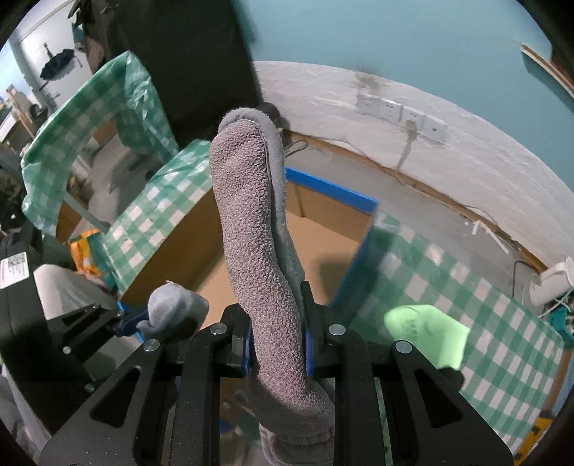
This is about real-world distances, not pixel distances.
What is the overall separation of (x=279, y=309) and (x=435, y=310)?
0.303m

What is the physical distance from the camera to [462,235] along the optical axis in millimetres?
650

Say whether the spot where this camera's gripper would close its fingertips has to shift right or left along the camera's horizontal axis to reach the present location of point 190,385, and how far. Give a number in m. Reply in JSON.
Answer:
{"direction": "left", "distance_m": 0.027}

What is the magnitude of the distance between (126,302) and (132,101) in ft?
1.553

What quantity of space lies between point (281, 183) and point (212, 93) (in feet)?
2.954

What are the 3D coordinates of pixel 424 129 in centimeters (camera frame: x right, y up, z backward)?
(50.4, 35.4, -57.9)

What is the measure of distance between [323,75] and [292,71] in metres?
0.147

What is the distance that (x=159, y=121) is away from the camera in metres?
0.515

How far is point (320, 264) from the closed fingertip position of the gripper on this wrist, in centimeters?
21.9

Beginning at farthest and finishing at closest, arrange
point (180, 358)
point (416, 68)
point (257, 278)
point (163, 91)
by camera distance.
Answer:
point (163, 91), point (416, 68), point (257, 278), point (180, 358)

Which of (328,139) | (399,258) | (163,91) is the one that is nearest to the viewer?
(399,258)

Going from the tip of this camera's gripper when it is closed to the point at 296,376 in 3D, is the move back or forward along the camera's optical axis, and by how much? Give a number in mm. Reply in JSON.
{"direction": "back", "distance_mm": 54}

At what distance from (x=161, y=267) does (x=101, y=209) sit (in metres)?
1.380

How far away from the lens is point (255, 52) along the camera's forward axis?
2.414 feet

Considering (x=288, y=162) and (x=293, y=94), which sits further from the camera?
(x=288, y=162)

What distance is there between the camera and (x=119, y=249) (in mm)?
438

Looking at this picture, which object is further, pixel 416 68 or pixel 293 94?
pixel 293 94

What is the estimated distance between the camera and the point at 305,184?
0.304 meters

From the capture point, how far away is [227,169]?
88 mm

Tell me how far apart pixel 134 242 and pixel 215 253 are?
0.784 feet

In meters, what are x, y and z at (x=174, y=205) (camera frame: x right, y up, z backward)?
(-0.246, 0.063, -0.483)

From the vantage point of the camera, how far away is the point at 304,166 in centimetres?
96.5

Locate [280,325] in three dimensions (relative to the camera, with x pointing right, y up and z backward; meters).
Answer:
(0.001, -0.036, -0.081)

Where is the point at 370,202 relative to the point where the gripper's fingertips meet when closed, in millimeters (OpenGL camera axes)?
(108, 71, -114)

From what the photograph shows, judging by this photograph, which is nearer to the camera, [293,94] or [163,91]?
[163,91]

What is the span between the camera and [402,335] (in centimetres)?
25.5

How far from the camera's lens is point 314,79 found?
71.3 centimetres
